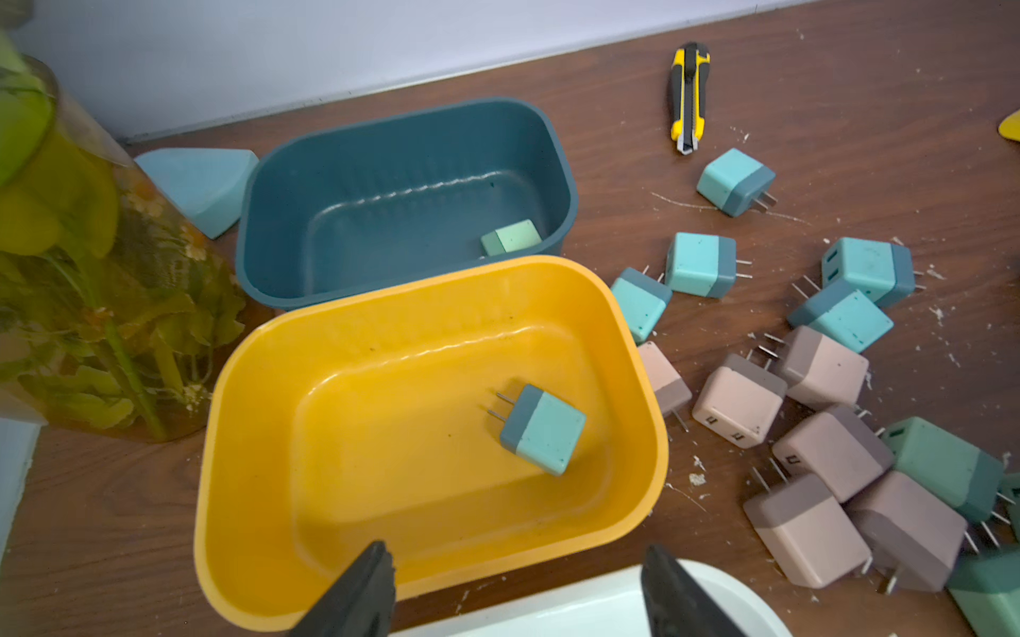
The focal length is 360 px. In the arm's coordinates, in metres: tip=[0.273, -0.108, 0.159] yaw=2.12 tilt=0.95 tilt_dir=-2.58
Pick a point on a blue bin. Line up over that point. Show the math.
Blue bin: at (373, 202)
Going straight down, the gripper lands at: (514, 548)
Gap right in the picture: about -0.138 m
Gap up in the picture: about 0.282 m
Picture right, in the arm's axes = (cos(yaw), sin(yaw)) = (cos(2.12), sin(2.12)) = (-0.522, 0.853)
Picture up, in the arm's axes = (-sin(yaw), cos(yaw)) = (-0.853, -0.522)
Move = gap right * picture right + gap up * picture up = -0.138 * (-0.522, 0.853) + 0.282 * (-0.853, -0.522) = (-0.169, -0.265) m
New position = tip + move = (0.273, -0.108) + (-0.169, -0.265) = (0.104, -0.373) m
Length of the move = sqrt((-0.169)^2 + (-0.265)^2) = 0.314 m
Lined up already (within 0.02 m)? 0.314 >= 0.02, so no
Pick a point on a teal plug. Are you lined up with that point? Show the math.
Teal plug: at (543, 428)
Going straight down, the gripper lands at: (514, 548)
Gap right in the picture: about 0.018 m
Gap up in the picture: about 0.062 m
Picture right, in the arm's axes = (cos(yaw), sin(yaw)) = (cos(2.12), sin(2.12)) = (-0.522, 0.853)
Picture up, in the arm's axes = (-sin(yaw), cos(yaw)) = (-0.853, -0.522)
Move = gap right * picture right + gap up * picture up = 0.018 * (-0.522, 0.853) + 0.062 * (-0.853, -0.522) = (-0.062, -0.017) m
New position = tip + move = (0.273, -0.108) + (-0.062, -0.017) = (0.211, -0.125) m
Length of the move = sqrt((-0.062)^2 + (-0.017)^2) = 0.064 m
Lined up (within 0.02 m)? 0.064 >= 0.02, so no
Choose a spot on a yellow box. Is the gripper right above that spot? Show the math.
Yellow box: at (356, 452)
Going straight down, the gripper lands at: (514, 548)
Gap right in the picture: about -0.112 m
Gap up in the picture: about 0.056 m
Picture right, in the arm's axes = (cos(yaw), sin(yaw)) = (cos(2.12), sin(2.12)) = (-0.522, 0.853)
Picture up, in the arm's axes = (-sin(yaw), cos(yaw)) = (-0.853, -0.522)
Move = gap right * picture right + gap up * picture up = -0.112 * (-0.522, 0.853) + 0.056 * (-0.853, -0.522) = (0.011, -0.125) m
New position = tip + move = (0.273, -0.108) + (0.011, -0.125) = (0.284, -0.233) m
Length of the move = sqrt(0.011^2 + (-0.125)^2) = 0.125 m
Lined up (within 0.02 m)? 0.125 >= 0.02, so no
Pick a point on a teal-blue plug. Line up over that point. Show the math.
Teal-blue plug: at (873, 266)
Going straight down, the gripper lands at: (514, 548)
Gap right in the picture: about 0.268 m
Gap up in the picture: about 0.173 m
Picture right, in the arm's axes = (cos(yaw), sin(yaw)) = (cos(2.12), sin(2.12)) = (-0.522, 0.853)
Picture up, in the arm's axes = (-sin(yaw), cos(yaw)) = (-0.853, -0.522)
Move = gap right * picture right + gap up * picture up = 0.268 * (-0.522, 0.853) + 0.173 * (-0.853, -0.522) = (-0.287, 0.138) m
New position = tip + move = (0.273, -0.108) + (-0.287, 0.138) = (-0.014, 0.030) m
Length of the move = sqrt((-0.287)^2 + 0.138^2) = 0.318 m
Lined up already (within 0.02 m)? 0.318 >= 0.02, so no
